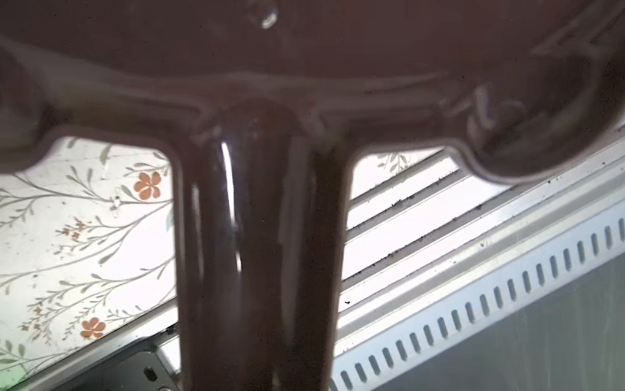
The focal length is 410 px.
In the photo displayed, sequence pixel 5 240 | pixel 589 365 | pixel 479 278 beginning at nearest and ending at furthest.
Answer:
pixel 5 240 → pixel 479 278 → pixel 589 365

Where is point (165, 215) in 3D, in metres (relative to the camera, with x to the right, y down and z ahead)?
(-0.089, 0.012, 0.236)

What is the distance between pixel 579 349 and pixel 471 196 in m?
0.17

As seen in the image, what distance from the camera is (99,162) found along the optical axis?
21.9cm

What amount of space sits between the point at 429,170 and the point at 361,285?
83 millimetres

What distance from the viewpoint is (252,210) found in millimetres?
71

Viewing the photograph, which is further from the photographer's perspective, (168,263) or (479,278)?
(479,278)

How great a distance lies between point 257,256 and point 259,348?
1.7cm

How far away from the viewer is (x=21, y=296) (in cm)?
22.0

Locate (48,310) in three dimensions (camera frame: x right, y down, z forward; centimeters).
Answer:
(-16.1, 6.6, 22.6)

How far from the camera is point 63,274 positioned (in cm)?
22.5

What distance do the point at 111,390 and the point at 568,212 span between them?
331mm

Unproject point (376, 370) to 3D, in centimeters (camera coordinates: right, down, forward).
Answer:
(4.4, 12.1, 30.2)

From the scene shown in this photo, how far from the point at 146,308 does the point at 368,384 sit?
0.556ft

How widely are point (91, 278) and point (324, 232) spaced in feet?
0.69

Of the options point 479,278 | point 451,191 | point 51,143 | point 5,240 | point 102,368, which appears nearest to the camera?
point 51,143

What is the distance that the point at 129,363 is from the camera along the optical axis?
24.3 cm

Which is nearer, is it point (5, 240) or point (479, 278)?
point (5, 240)

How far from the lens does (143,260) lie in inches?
9.34

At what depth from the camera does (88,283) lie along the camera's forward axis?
23.0 centimetres

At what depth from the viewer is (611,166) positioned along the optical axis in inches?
12.42

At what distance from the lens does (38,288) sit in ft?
0.73

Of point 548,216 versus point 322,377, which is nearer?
point 322,377
